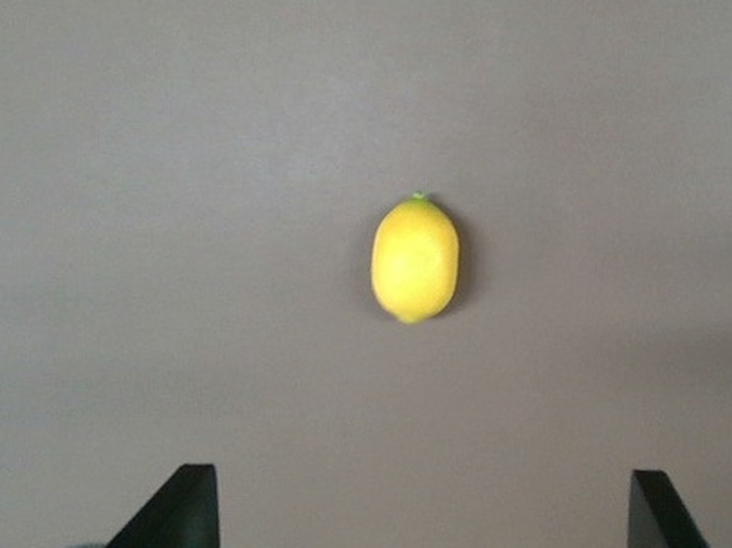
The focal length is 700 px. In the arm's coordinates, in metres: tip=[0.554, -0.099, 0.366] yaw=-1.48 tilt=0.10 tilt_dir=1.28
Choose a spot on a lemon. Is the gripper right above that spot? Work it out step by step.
Lemon: pixel (417, 242)
Where the gripper would land: (503, 296)
Error right in the picture: about -0.057 m
Error up in the picture: about 0.045 m
Picture right, in the arm's axes = (cos(yaw), sin(yaw)) = (cos(-1.48), sin(-1.48)) = (0.091, -0.996)
Picture up, in the arm's axes = (-sin(yaw), cos(yaw)) = (0.996, 0.091)
Move = error right * picture right + error up * picture up = -0.057 * (0.091, -0.996) + 0.045 * (0.996, 0.091) = (0.040, 0.061) m
Goal = tip + move = (0.554, -0.099) + (0.040, 0.061) = (0.594, -0.038) m
Distance to move = sqrt(0.040^2 + 0.061^2) = 0.073 m
Lined up (within 0.02 m)? 0.073 >= 0.02, so no
